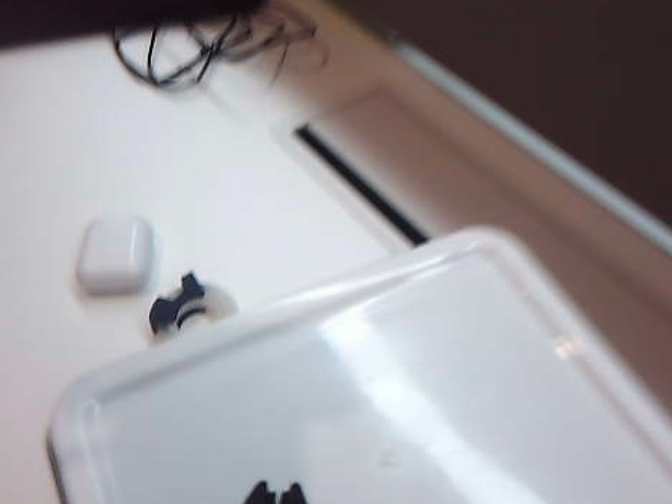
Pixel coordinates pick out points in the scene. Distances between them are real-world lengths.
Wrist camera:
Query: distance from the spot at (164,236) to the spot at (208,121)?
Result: Around 12.5 centimetres
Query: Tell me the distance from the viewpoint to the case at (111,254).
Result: Around 41.0 centimetres
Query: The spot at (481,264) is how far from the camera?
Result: Around 23.3 centimetres
